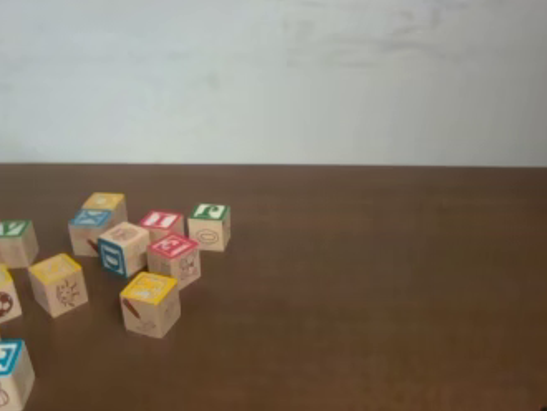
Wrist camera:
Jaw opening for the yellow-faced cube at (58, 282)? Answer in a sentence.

That'd be about 0.038 m.

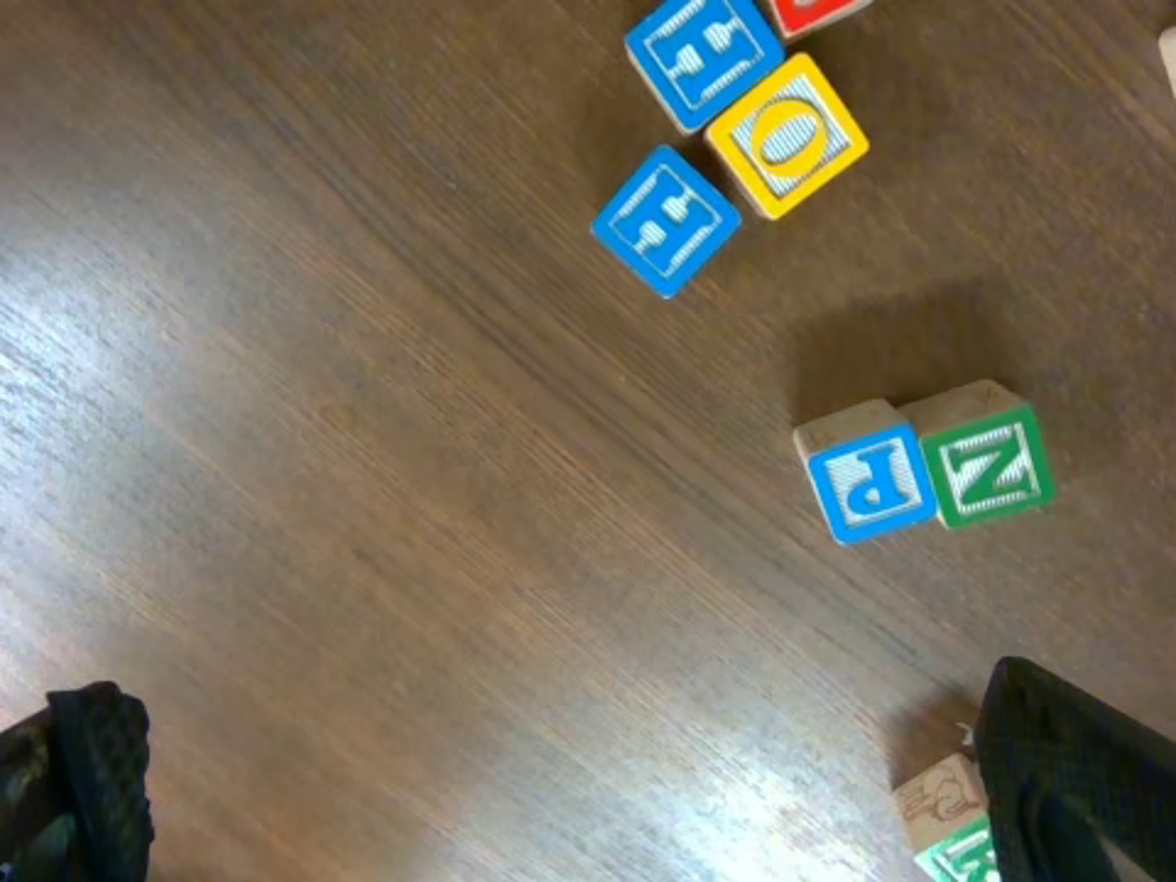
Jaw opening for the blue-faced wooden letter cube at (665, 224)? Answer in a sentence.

That'd be about 0.030 m.

